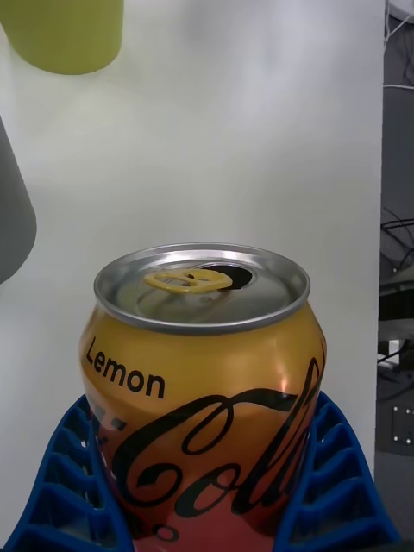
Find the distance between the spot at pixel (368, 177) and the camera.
From where the picture was taken, the spot at pixel (368, 177) is about 525 millimeters away.
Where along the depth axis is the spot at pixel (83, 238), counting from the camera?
Along the camera's viewing axis, the spot at pixel (83, 238) is 400 millimeters out.
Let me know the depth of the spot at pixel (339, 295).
The depth of the spot at pixel (339, 295) is 445 millimeters.
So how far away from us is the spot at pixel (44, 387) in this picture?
From the lens, the spot at pixel (44, 387) is about 340 millimeters away.
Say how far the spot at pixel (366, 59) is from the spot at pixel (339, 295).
The actual distance between the spot at pixel (366, 59) and the spot at pixel (339, 295) is close to 475 millimeters.
